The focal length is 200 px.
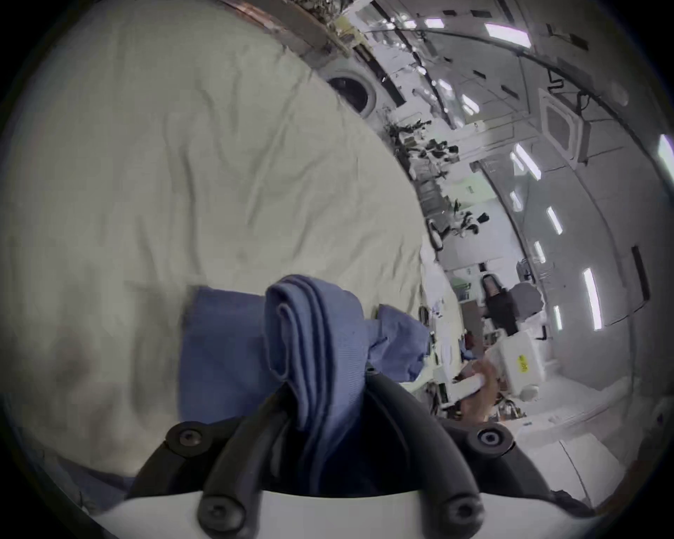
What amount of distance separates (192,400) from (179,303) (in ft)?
0.268

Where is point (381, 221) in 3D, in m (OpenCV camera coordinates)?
(0.118, -0.132, 0.521)

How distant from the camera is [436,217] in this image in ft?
15.499

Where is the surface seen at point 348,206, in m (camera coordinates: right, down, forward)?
(0.024, -0.130, 0.397)

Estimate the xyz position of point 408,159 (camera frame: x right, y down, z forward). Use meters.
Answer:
(1.553, -2.431, 3.792)

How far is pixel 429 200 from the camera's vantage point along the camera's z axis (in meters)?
4.858

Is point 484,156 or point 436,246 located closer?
point 436,246

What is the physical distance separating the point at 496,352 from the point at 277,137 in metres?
0.495

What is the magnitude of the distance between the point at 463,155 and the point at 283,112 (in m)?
7.465

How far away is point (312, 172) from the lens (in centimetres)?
32.7

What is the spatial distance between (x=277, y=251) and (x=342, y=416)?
0.199m

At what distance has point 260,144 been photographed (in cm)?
24.0

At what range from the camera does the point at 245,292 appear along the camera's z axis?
0.606ft

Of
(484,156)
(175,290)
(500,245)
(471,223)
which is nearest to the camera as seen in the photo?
(175,290)

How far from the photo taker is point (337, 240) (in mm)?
339

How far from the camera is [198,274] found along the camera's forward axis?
0.149 m

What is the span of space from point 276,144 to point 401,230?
0.492m

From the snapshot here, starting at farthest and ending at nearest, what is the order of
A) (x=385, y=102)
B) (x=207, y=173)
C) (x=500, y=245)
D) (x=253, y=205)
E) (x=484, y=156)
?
(x=484, y=156) → (x=500, y=245) → (x=385, y=102) → (x=253, y=205) → (x=207, y=173)

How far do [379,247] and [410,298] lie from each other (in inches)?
7.48

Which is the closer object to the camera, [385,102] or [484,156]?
[385,102]

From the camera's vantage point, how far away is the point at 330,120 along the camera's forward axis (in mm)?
462

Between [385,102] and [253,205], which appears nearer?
[253,205]

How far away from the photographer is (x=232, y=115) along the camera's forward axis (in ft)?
0.663
